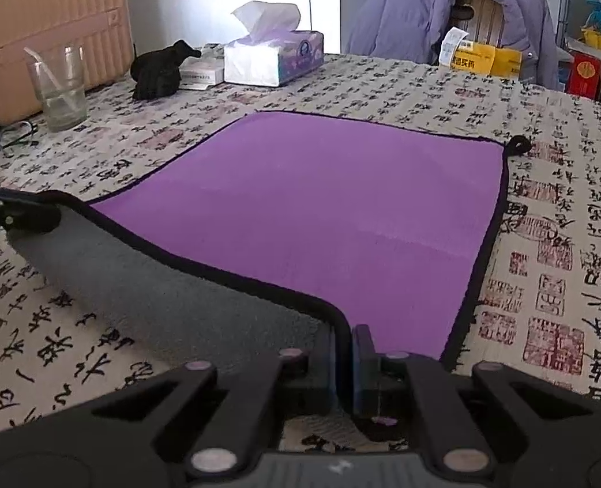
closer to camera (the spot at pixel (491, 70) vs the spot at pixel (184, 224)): the spot at pixel (184, 224)
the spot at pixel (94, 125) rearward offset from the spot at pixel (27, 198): 28.6cm
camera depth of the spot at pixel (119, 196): 35.2cm
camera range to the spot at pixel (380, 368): 9.8cm
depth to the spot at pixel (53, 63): 48.0cm
